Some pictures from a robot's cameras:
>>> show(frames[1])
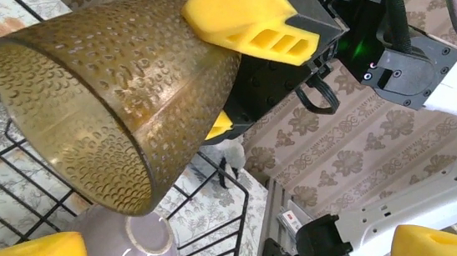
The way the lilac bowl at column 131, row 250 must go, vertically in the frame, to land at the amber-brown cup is up.
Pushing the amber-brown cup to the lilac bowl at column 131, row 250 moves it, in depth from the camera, farther
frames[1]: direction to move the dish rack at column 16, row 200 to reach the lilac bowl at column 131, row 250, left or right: right
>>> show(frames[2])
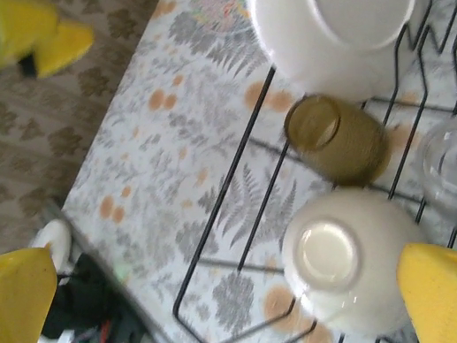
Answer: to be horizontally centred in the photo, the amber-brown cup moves left.
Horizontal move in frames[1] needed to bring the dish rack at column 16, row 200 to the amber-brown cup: right.
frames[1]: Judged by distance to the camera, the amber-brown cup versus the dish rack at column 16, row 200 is closer.
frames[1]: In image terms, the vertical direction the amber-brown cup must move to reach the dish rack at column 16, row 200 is down.
